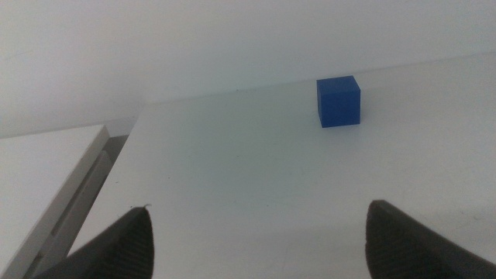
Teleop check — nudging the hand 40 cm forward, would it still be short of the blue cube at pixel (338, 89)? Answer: no
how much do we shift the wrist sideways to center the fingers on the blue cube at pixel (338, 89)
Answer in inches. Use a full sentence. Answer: Measured sideways from the fingers, the position of the blue cube at pixel (338, 89) is 4.4 in right.
